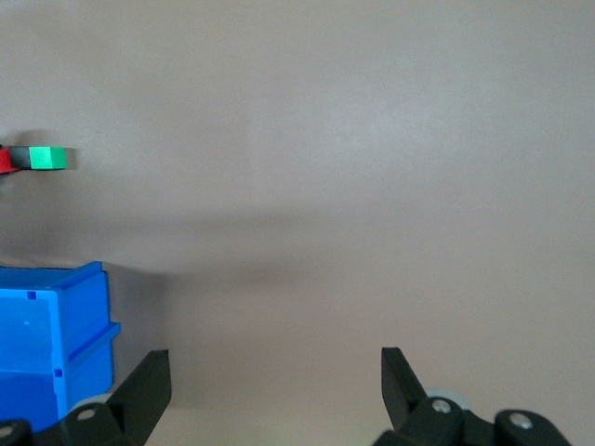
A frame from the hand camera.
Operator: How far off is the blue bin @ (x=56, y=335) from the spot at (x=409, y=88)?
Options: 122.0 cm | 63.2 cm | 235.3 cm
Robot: 63.2 cm
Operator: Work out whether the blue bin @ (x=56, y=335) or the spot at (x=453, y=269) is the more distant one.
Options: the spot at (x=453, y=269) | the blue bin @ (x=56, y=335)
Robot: the spot at (x=453, y=269)
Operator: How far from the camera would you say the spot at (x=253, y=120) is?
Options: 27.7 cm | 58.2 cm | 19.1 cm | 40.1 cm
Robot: 58.2 cm
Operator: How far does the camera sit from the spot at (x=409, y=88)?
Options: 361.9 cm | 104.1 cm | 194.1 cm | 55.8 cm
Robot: 55.8 cm
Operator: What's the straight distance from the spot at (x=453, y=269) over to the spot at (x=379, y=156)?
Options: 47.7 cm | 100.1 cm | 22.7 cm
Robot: 22.7 cm
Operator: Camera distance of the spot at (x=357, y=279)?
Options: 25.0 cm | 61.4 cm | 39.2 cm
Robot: 61.4 cm
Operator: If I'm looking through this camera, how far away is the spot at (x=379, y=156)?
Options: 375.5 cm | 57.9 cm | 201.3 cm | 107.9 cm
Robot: 57.9 cm
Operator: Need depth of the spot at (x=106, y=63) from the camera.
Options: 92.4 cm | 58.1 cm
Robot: 58.1 cm
